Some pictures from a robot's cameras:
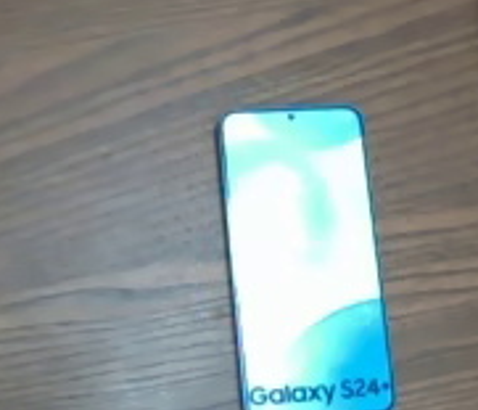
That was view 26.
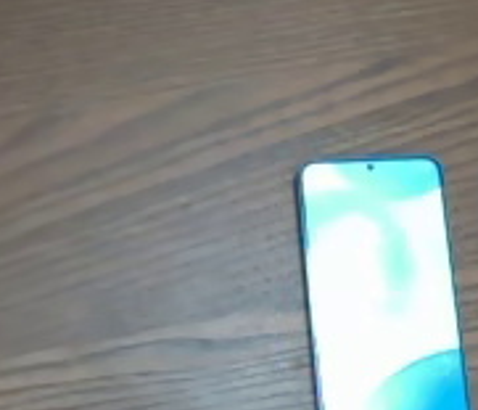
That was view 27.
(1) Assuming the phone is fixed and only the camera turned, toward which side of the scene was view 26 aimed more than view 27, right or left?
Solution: right
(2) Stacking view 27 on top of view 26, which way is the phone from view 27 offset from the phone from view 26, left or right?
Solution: right
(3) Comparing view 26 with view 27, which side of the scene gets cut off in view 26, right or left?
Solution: left
